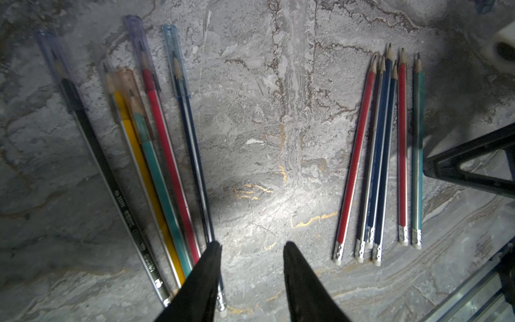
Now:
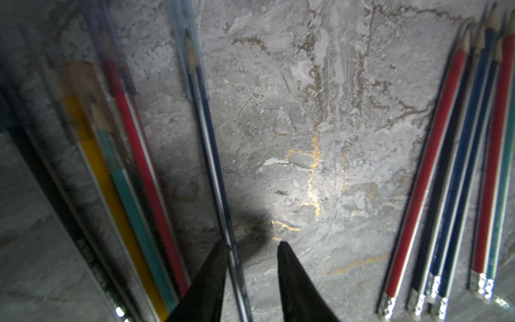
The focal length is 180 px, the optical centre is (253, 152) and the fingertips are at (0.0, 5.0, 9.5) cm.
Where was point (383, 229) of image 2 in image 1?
[332, 193]
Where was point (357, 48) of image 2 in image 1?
[306, 68]
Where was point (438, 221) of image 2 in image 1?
[368, 186]
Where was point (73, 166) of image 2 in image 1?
[112, 140]
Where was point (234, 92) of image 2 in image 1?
[225, 93]
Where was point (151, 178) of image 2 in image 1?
[169, 149]
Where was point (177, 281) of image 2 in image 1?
[185, 229]
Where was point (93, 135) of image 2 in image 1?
[131, 117]
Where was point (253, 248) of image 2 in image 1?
[239, 205]
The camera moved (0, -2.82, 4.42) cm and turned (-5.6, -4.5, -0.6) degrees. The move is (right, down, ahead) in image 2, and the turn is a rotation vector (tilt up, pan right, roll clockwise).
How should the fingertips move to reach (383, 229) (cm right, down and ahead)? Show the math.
In image 1: (332, 193)
Lens distortion: small
With the camera's turn undone = (332, 193) rotated by (5.6, 4.5, 0.6) degrees = (348, 177)
Shift in y = 177 - 229 = -52 px
Pixels from centre = 177 - 152 = 25 px
Depth = (focal length * move down - pixels from centre * move ahead) / shift = (180 * (-2.82) - 25 * 4.42) / (-52) = (-507.6 - 110.5) / (-52) = -618.1 / (-52) = 11.9 cm
Right of the camera ~ 8.7 cm
Down from the camera ~ 4.8 cm
Offset = (right, down, depth) - fingertips = (8.7, 4.8, 11.9) - (0.0, 5.0, 9.5) = (8.7, -0.2, 2.4) cm
Is that point where the fingertips would close? no
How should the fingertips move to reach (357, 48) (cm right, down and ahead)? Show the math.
In image 1: (306, 68)
Lens distortion: small
With the camera's turn undone = (306, 68) rotated by (5.6, 4.5, 0.6) degrees = (326, 43)
Shift in x = 326 - 357 = -31 px
Pixels from centre = 326 - 253 = 73 px
Depth = (focal length * move right - pixels from centre * move ahead) / shift = (180 * 0 - 73 * 4.42) / (-31) = (0 - 322.66) / (-31) = -322.66 / (-31) = 10.4 cm
Right of the camera ~ 6.0 cm
Down from the camera ~ -5.6 cm
Offset = (right, down, depth) - fingertips = (6.0, -5.6, 10.4) - (0.0, 5.0, 9.5) = (6.0, -10.6, 0.9) cm
Is that point where the fingertips would close? no
